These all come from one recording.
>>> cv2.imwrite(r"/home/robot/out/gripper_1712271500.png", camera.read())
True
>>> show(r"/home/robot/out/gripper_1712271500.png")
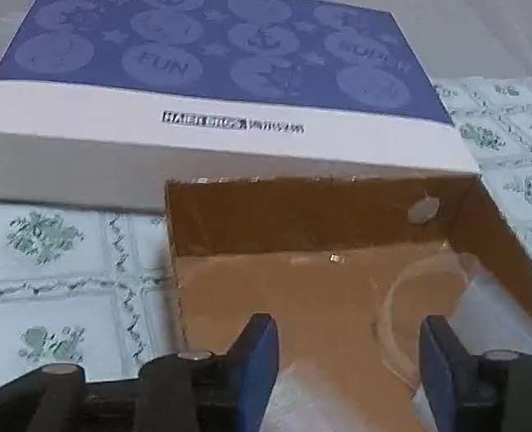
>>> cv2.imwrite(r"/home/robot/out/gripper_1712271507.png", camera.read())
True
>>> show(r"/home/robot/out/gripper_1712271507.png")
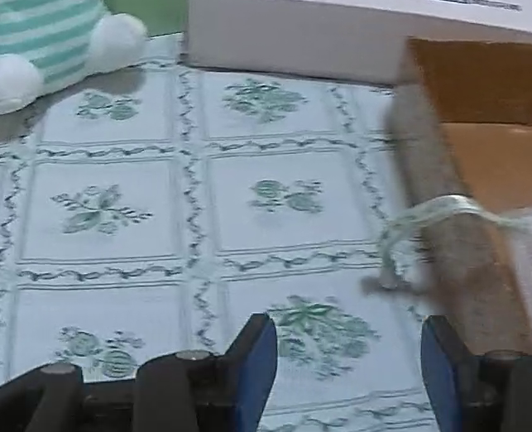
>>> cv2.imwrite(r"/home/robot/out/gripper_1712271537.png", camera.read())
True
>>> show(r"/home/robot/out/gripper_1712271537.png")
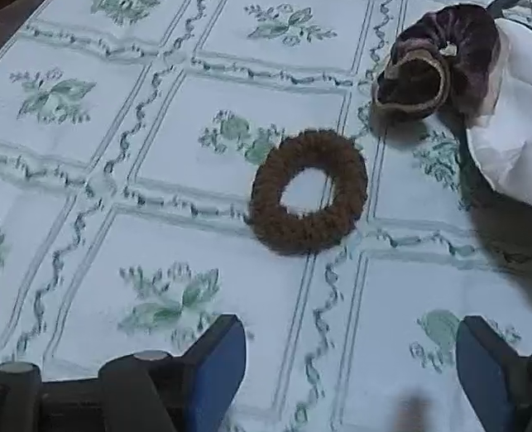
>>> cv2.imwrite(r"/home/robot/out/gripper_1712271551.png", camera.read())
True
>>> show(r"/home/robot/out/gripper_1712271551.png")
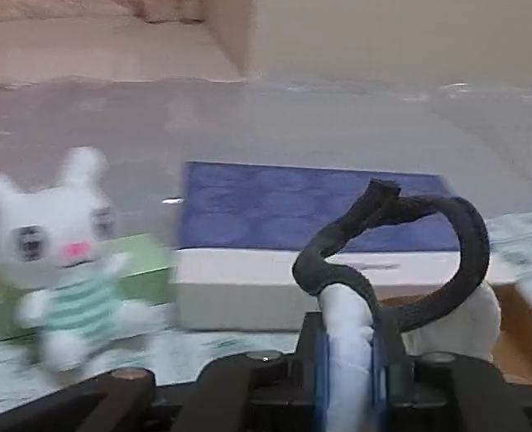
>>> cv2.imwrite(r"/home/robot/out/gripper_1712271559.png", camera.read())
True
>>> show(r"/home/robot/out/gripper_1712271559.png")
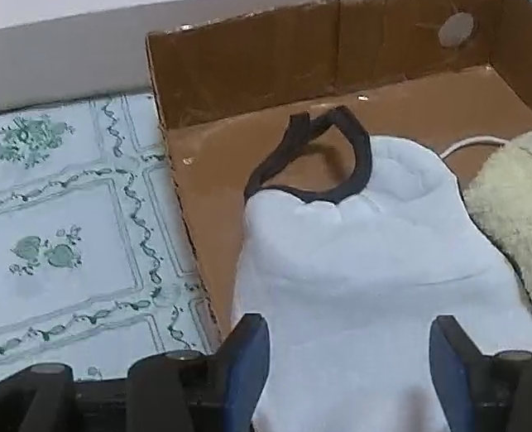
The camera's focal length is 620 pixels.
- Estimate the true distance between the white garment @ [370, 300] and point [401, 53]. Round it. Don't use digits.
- eighteen centimetres
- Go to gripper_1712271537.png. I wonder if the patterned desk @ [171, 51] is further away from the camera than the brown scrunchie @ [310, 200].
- yes
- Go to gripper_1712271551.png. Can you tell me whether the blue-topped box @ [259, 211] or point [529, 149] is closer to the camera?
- the blue-topped box @ [259, 211]
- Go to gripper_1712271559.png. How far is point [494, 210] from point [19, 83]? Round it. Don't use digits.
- twenty-seven centimetres
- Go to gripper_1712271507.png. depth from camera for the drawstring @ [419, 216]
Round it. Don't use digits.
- twenty-nine centimetres
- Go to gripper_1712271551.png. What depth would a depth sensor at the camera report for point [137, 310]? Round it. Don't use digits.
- fifty-seven centimetres
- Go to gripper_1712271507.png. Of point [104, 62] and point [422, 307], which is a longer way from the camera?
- point [104, 62]
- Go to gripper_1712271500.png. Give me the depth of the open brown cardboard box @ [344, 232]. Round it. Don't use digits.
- forty-one centimetres
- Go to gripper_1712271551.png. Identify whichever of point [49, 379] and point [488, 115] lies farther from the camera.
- point [488, 115]
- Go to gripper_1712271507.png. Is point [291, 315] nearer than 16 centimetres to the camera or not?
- no
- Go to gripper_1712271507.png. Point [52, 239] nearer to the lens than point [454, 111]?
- yes
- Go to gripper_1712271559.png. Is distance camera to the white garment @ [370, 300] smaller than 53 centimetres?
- yes
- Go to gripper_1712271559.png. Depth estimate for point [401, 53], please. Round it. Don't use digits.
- thirty-four centimetres
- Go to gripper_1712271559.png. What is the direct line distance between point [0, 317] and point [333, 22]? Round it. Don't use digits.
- twenty-two centimetres
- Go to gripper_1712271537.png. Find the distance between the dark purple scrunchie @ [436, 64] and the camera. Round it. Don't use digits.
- twenty-four centimetres
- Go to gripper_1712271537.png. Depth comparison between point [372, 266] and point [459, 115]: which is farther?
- point [459, 115]
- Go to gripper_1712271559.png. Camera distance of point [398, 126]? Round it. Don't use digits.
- thirty-three centimetres
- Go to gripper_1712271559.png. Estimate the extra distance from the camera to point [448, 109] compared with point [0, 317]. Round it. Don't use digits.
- eight centimetres
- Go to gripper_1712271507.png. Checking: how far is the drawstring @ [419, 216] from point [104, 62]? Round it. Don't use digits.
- twenty-two centimetres
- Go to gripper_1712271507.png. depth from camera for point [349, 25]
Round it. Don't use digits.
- thirty-eight centimetres
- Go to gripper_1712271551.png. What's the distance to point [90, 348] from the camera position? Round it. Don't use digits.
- fifty-four centimetres
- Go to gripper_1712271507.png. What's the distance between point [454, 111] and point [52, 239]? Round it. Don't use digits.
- twenty-five centimetres
